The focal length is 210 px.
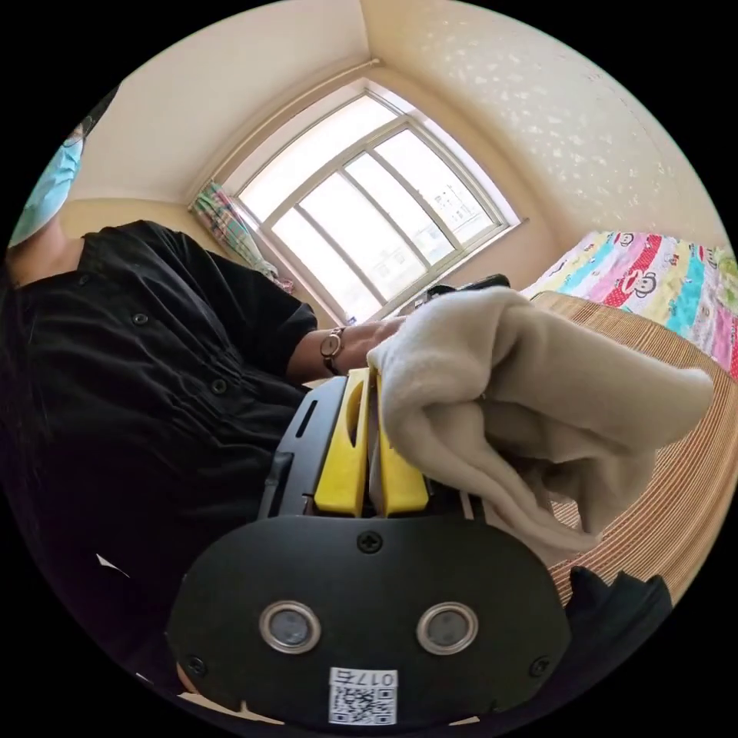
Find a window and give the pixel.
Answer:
(369, 208)

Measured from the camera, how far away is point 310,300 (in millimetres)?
1668
